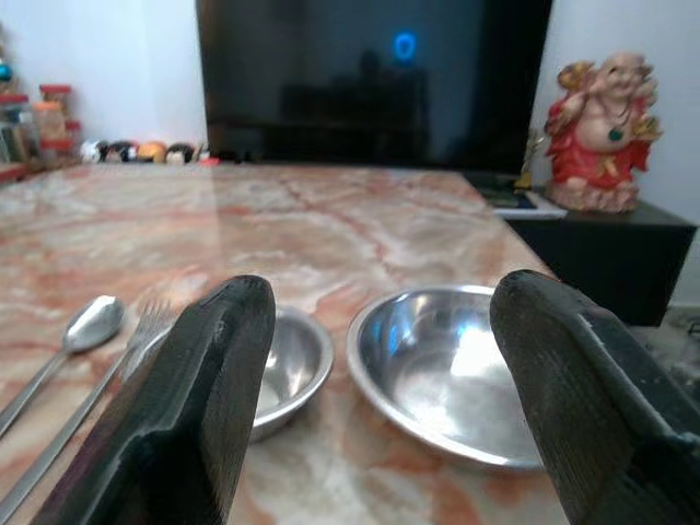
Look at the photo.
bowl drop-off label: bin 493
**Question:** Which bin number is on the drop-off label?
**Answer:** Bin 493

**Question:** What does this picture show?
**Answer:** A gripper's two dark fingers reach over a marble-patterned table set with metal bowls and cutlery, with a dark screen behind.

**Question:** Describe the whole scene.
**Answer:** Shiny metal bowls, a spoon and a fork sit on a glossy pink and white marbled tabletop, with dark gripper fingers in the foreground. Behind the table is a large dark screen, with red-lidded jars to the left. A laughing Buddha-style figure in red stands on a dark surface to the right.

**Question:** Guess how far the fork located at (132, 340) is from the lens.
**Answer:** 35.5 cm

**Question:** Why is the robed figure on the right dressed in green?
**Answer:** It isn't, its robe is red.

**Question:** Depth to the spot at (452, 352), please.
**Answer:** 33.3 cm

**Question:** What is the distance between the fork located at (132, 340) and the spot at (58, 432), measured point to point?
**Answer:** 9.7 cm

